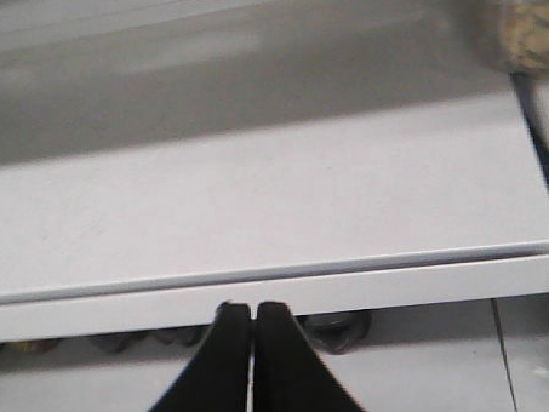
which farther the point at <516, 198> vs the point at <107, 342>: The point at <107, 342>
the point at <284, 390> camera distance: 8 centimeters
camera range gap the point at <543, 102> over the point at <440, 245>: 6 centimeters
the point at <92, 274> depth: 41 centimeters
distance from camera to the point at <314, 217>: 39 centimeters
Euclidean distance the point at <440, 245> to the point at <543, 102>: 14 centimeters
